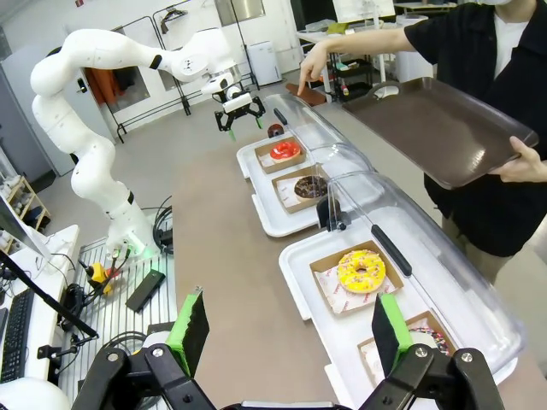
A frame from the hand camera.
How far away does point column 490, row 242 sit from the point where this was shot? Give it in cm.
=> 60.9 cm
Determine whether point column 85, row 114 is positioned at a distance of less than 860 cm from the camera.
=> yep
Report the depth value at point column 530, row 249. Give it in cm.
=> 138.6 cm
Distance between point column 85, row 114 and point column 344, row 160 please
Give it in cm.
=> 408.2 cm
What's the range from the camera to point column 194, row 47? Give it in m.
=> 0.727 m
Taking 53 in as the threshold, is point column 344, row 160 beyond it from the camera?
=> nope
